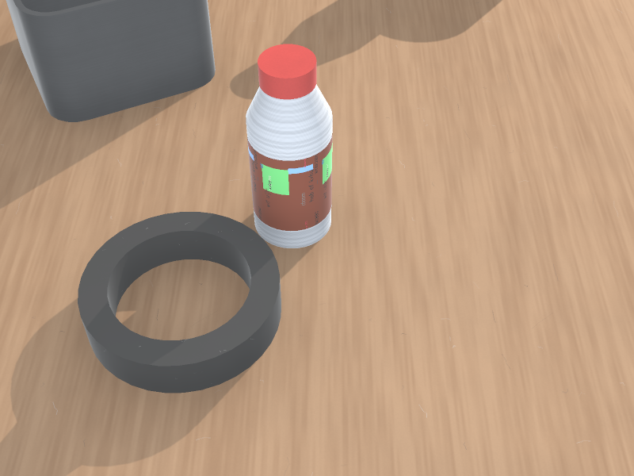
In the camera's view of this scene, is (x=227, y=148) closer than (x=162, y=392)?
No

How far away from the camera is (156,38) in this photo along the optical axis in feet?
1.820

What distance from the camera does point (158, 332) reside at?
449 millimetres

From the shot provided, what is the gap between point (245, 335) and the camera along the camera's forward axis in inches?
16.44

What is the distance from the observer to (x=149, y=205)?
51.6 cm

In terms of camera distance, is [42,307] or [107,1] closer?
[42,307]

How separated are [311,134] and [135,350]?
0.464 feet

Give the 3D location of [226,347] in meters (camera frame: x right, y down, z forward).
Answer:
(-0.045, 0.055, 0.412)

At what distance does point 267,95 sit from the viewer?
1.399 feet

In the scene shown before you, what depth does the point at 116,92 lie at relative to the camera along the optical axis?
1.866 ft

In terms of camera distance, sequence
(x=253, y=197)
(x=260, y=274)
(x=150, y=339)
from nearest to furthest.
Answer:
1. (x=150, y=339)
2. (x=260, y=274)
3. (x=253, y=197)

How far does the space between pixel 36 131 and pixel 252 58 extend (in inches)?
6.52

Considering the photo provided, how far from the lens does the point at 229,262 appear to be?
0.475m

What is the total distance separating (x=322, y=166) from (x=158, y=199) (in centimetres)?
12.2

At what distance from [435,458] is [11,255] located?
0.271m

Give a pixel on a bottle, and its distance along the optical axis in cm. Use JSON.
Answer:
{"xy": [290, 149], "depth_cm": 43.5}

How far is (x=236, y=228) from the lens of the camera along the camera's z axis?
1.538 ft

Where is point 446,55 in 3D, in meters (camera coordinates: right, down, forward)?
(0.097, -0.137, 0.624)
